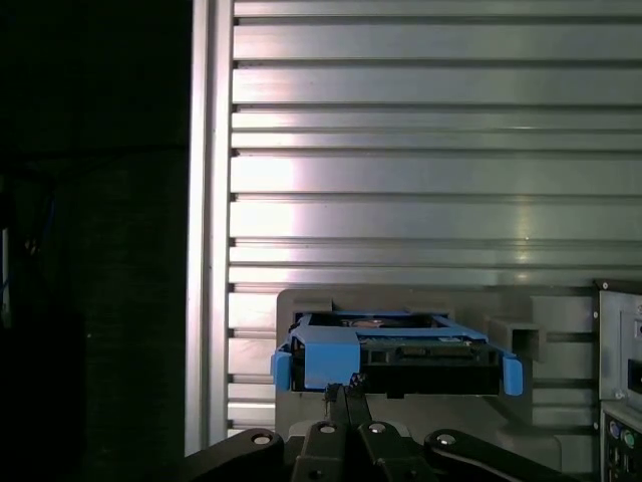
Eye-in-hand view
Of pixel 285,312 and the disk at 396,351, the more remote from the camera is pixel 285,312.
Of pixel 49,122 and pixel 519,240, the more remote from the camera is pixel 49,122.
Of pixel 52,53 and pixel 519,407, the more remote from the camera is pixel 52,53.
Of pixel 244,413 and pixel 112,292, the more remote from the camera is pixel 112,292.
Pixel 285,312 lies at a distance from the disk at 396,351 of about 161 mm.
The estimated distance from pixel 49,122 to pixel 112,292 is 555 mm.
